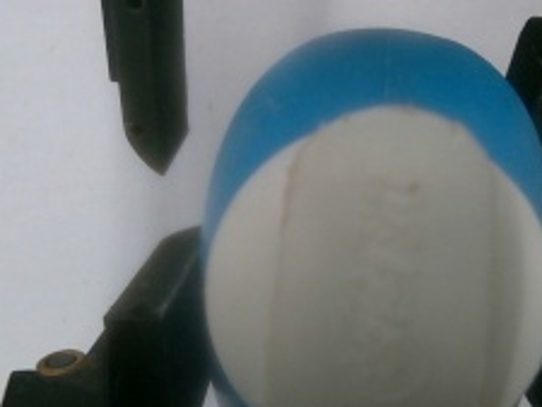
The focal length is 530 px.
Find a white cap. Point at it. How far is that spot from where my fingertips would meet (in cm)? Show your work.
Where the fingertips would meet: at (348, 280), depth ≈ 11.4 cm
White cap: at (379, 282), depth ≈ 6.5 cm
Forward = object depth − fingertip depth = 6.5 − 11.4 = -4.9 cm
Right of the fingertips ≈ 0.0 cm
Down from the fingertips ≈ -0.3 cm
Distance = √(forward² + right² + down²) = √((-4.9)² + 0.0² + (-0.3)²) = 4.9 cm
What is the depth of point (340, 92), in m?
0.07
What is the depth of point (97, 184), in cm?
35.6
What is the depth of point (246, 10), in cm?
33.9
